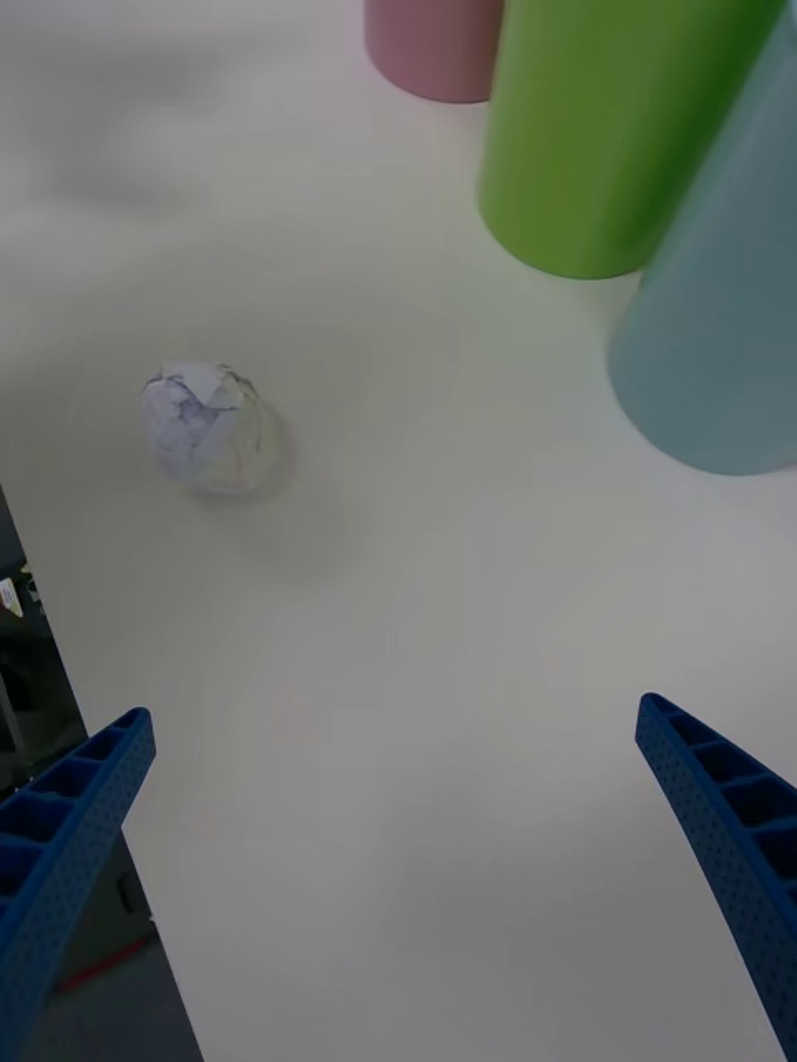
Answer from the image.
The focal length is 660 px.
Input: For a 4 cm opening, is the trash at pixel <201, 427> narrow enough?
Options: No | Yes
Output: No
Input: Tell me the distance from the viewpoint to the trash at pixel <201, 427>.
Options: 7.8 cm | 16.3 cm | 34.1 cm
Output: 34.1 cm
